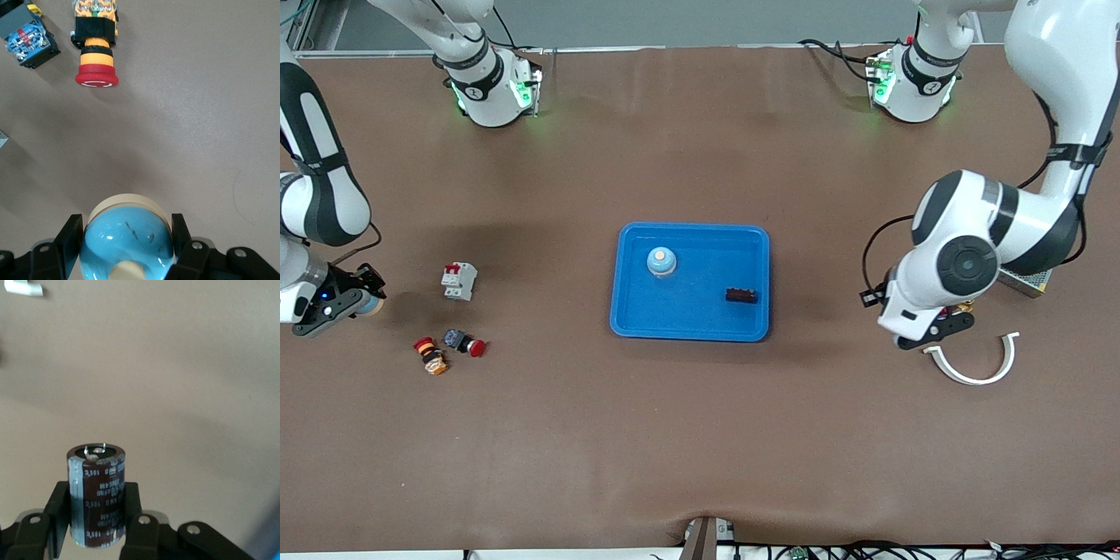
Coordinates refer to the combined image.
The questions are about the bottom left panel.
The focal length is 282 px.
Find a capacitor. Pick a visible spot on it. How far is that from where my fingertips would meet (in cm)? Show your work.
Where the fingertips would meet: pixel (96, 507), depth: about 16.4 cm
Capacitor: pixel (96, 496), depth: about 13.4 cm
Ahead = object depth - fingertip depth = 13.4 - 16.4 = -3.0 cm
Right of the fingertips: about 0.2 cm
Down from the fingertips: about -1.7 cm
Straight-line distance = sqrt(ahead^2 + right^2 + down^2) = sqrt((-3.0)^2 + 0.2^2 + (-1.7)^2) = 3.5 cm
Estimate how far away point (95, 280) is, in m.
0.262
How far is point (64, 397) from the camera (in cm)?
30.7
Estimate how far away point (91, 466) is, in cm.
13.1
